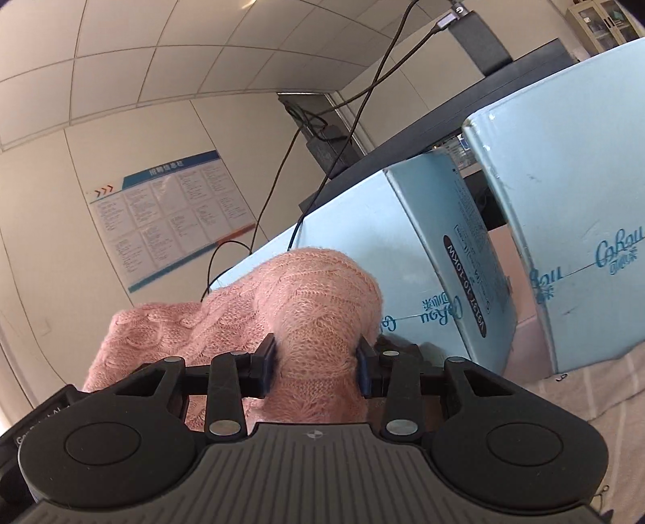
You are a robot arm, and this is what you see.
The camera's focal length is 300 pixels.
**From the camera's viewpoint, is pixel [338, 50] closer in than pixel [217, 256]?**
no

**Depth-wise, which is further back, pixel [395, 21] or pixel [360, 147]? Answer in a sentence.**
Depth comparison of pixel [395, 21] and pixel [360, 147]: the farther is pixel [360, 147].

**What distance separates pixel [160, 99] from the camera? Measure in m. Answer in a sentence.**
The camera is separated from pixel [160, 99] by 2.0 meters.

